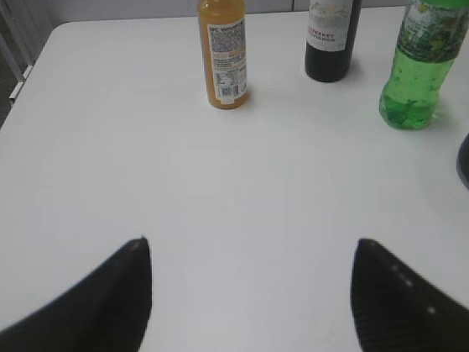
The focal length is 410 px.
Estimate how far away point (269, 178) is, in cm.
45.6
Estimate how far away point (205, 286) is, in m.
0.370
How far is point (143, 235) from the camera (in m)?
0.405
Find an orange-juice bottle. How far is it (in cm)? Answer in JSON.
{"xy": [221, 6], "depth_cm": 43.8}
